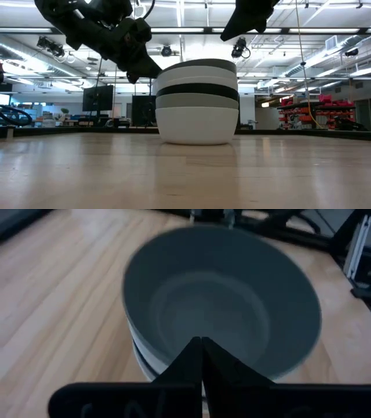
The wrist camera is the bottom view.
Question: Looking at the image, how far left or right of the fingertips is the top grey bowl at x=220, y=308?
Answer: Right 1.1 in.

Question: Estimate how much forward motion is left before the fingertips draw even with the top grey bowl at x=220, y=308.
Answer: 4.2 in.

